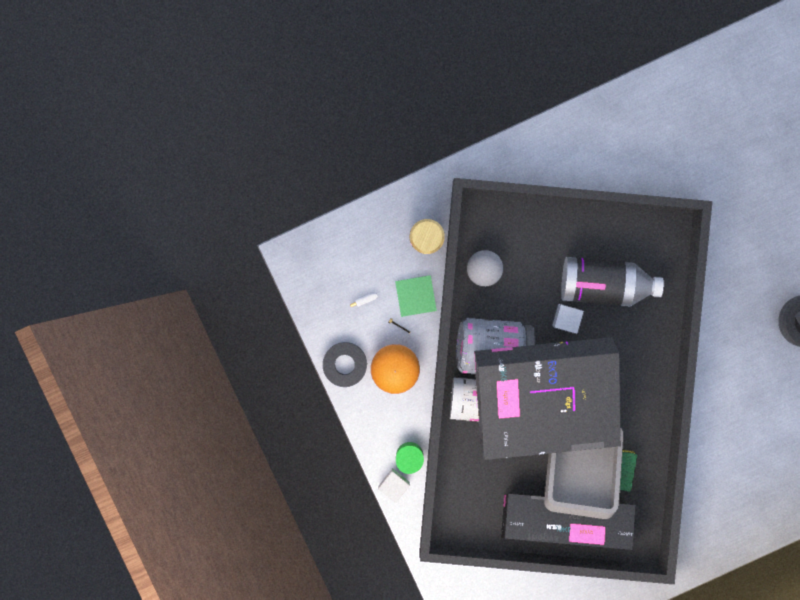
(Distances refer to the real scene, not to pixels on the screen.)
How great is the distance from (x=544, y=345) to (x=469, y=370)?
4.87 inches

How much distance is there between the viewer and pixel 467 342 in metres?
2.214

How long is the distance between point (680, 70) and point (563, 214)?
0.965 feet

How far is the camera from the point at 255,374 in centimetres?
314.5

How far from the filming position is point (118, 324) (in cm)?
232.5

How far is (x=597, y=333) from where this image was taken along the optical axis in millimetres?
2317

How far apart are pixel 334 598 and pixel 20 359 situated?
2.816 feet

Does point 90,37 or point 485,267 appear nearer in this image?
point 485,267

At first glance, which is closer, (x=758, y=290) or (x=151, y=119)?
(x=758, y=290)

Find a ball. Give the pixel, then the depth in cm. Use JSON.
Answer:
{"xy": [485, 268], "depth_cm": 225.7}

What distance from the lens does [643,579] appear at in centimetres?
226.1

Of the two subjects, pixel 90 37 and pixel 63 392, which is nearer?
pixel 63 392

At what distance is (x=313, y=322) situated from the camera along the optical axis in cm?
232.0

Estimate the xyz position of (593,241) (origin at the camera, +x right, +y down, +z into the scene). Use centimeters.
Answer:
(30.9, -9.3, 231.1)

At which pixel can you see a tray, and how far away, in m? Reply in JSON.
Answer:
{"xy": [584, 482], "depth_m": 2.270}

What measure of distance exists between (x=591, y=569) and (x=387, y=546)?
0.964 meters

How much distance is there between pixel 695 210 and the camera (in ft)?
7.522

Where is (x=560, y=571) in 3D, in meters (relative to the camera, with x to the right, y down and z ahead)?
(0.250, 0.424, 2.261)

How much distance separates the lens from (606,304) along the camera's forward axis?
2315 millimetres
